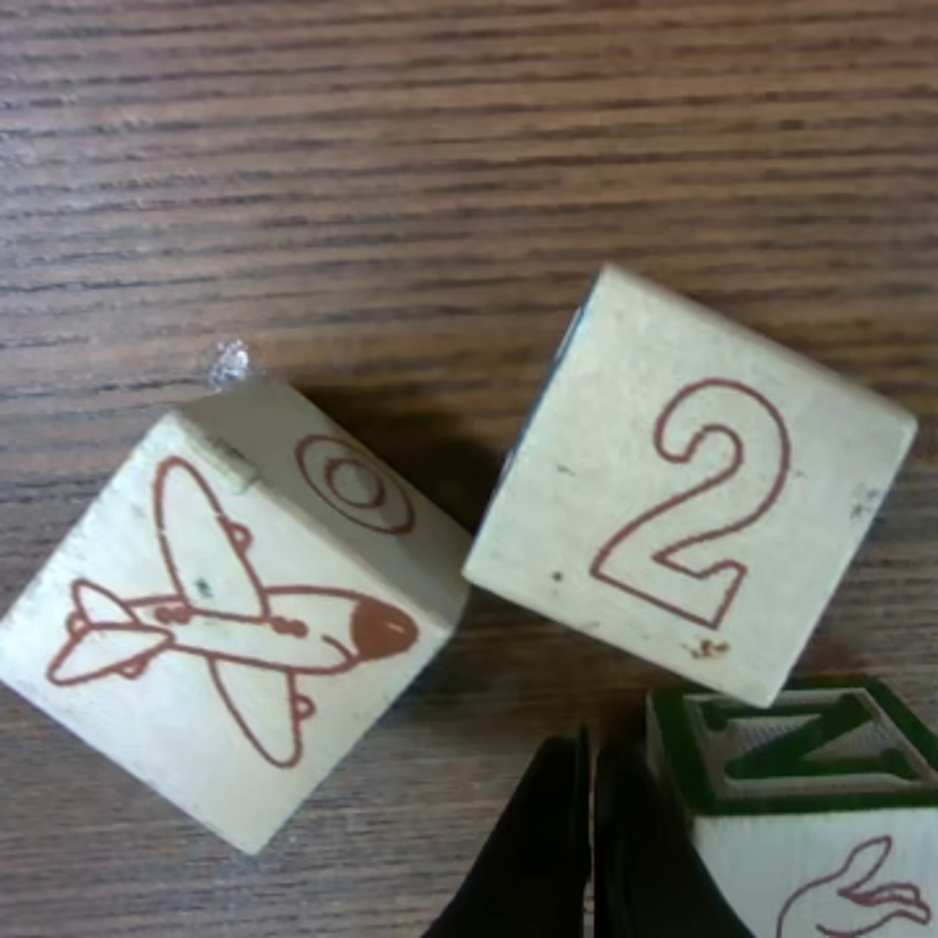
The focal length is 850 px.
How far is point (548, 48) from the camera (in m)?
0.093
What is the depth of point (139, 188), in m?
0.093
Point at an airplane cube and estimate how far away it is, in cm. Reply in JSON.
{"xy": [225, 618], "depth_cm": 7.1}
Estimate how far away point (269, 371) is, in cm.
9.7
